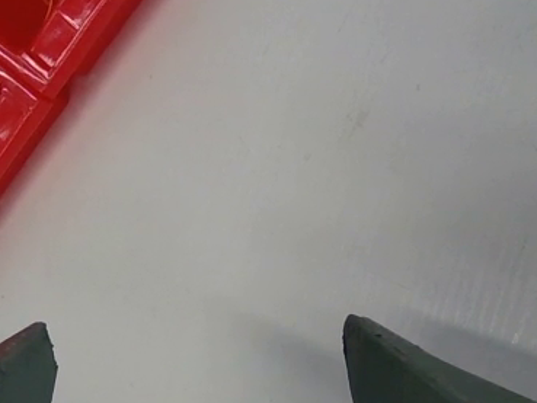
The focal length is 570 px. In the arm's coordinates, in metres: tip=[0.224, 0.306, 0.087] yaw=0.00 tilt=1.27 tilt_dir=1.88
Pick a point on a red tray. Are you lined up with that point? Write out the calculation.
Red tray: pixel (37, 45)
Going straight down, the gripper lands at: (354, 354)
Gap right in the picture ≈ -0.156 m
Gap up in the picture ≈ 0.180 m
Picture right, in the arm's axes = (cos(yaw), sin(yaw)) = (cos(0.00), sin(0.00)) = (1.000, 0.000)
Picture up, in the arm's axes = (-sin(yaw), cos(yaw)) = (0.000, 1.000)
Move = gap right × picture right + gap up × picture up = -0.156 × (1.000, 0.000) + 0.180 × (0.000, 1.000) = (-0.156, 0.180) m
Goal = tip + move = (0.224, 0.306) + (-0.156, 0.180) = (0.068, 0.486) m
Length of the move = √((-0.156)² + 0.180²) = 0.238 m
Lined up (within 0.02 m)? 0.238 ≥ 0.02, so no
